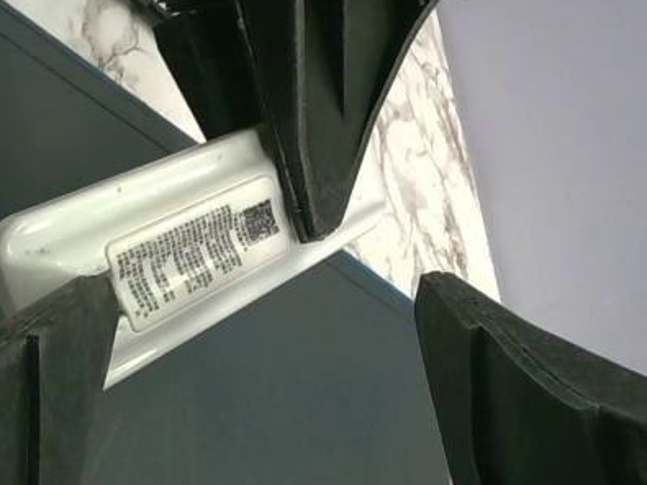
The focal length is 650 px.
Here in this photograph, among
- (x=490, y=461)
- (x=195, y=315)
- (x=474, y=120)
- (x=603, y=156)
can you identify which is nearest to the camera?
(x=490, y=461)

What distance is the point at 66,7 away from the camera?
0.40 metres

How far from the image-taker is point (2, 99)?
0.30 metres

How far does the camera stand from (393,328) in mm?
510

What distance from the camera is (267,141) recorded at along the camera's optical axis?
18.9 cm

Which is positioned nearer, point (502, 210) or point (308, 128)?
point (308, 128)

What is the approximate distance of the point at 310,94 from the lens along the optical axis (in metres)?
0.18

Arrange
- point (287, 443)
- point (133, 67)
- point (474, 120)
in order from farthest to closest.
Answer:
point (474, 120) > point (133, 67) > point (287, 443)

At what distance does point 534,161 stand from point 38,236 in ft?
2.36

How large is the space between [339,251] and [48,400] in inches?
15.02

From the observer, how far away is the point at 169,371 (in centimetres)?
34.0

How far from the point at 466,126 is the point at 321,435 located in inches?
21.36

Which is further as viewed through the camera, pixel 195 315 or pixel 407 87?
pixel 407 87

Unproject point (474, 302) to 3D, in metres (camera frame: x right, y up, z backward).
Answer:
(0.027, -0.011, -0.119)

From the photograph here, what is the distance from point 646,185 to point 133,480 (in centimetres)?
60.4

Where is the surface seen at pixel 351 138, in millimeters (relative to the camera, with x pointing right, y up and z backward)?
(8, 32, -198)

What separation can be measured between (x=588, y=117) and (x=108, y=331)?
71.4cm

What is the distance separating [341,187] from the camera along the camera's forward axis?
195 mm

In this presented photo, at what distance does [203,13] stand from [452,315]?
0.442ft

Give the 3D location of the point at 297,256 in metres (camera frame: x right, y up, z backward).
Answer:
(-0.008, -0.004, -0.197)

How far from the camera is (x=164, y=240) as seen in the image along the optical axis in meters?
0.16

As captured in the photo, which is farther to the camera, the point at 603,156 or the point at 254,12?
the point at 603,156

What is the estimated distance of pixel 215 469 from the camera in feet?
1.14
